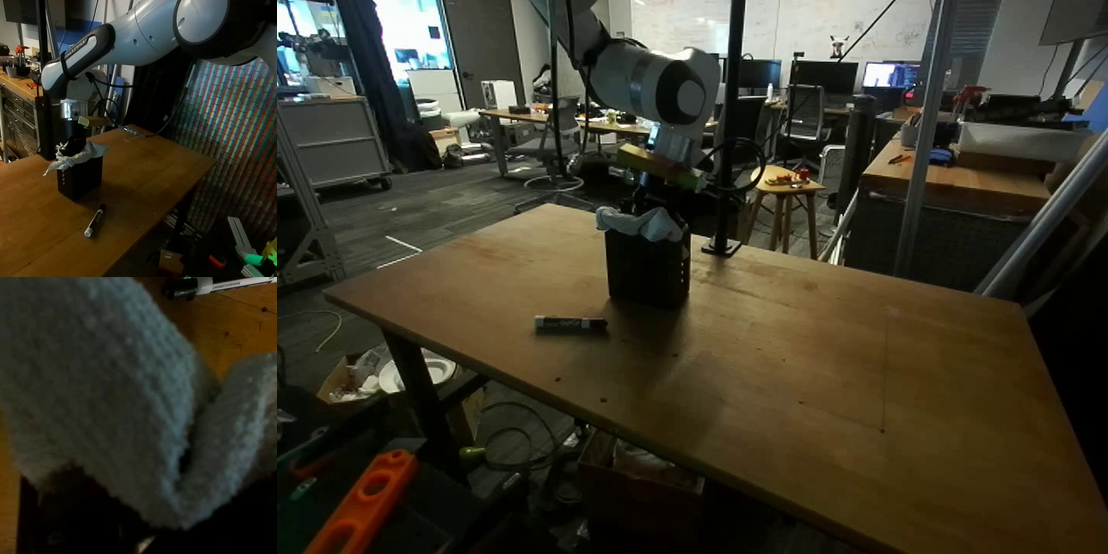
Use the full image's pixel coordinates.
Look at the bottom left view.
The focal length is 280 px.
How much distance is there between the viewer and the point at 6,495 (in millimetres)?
221

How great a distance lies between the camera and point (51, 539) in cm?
8.4

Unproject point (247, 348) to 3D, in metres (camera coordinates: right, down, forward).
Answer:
(0.103, -0.063, 0.268)

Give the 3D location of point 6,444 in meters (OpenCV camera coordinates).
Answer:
(-0.102, 0.023, 0.219)

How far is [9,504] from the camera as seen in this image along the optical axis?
0.222 metres

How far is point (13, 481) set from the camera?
221mm

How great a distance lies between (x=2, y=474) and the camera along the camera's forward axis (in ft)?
0.719

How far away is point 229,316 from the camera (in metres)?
0.261

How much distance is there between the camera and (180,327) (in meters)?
0.250

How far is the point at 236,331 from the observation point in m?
0.263

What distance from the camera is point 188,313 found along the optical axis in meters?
0.251

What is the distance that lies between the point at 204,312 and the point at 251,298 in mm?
51

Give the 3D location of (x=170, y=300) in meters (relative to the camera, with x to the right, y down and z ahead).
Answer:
(0.027, -0.099, 0.242)
